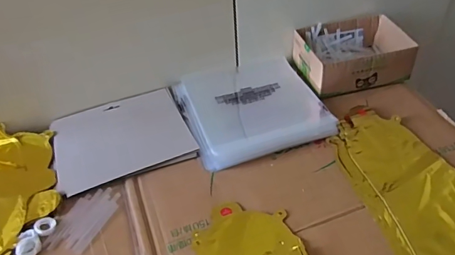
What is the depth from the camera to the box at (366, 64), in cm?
74.6
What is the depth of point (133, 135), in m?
0.631
